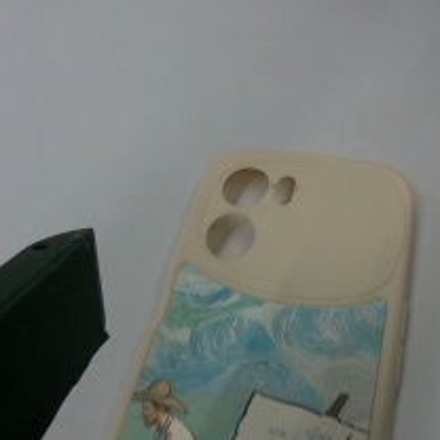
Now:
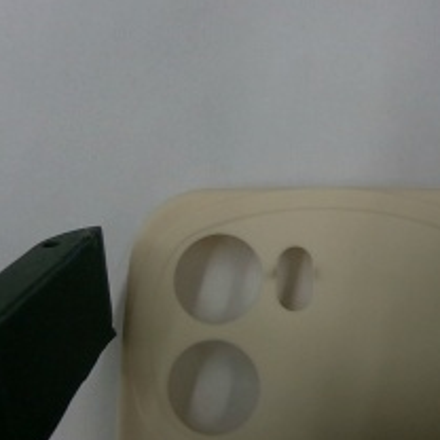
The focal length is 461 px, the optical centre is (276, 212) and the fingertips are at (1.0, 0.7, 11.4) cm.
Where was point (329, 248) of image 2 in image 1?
[307, 179]
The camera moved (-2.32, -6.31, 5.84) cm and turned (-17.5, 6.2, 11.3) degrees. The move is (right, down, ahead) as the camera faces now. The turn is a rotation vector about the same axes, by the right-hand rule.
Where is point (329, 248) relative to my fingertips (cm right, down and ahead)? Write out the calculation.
Same point in image 1: (307, 179)
Lens distortion: small
Corrected for the turn = (307, 179) rotated by (17.5, -6.2, -11.3) degrees = (235, 30)
Disparity in y = 30 − 248 = -218 px
Pixels from centre = 30 − 212 = -182 px
Depth = (focal length × move down − pixels from centre × move ahead) / disparity = (461 × (-6.31) − (-182) × 5.84) / (-218) = (-2908.91 − (-1062.88)) / (-218) = -1846.03 / (-218) = 8.5 cm
Right of the camera = (x − centre x) × depth / focal length = (329 − 276) × 8.5 / 461 = 1.0 cm
Down from the camera = (y − centre y) × depth / focal length = (248 − 212) × 8.5 / 461 = 0.7 cm
Offset = (right, down, depth) − fingertips = (1.0, 0.7, 8.5) − (1.0, 0.7, 11.4) = (0.0, 0.0, -2.9) cm
Between the fingers? maybe
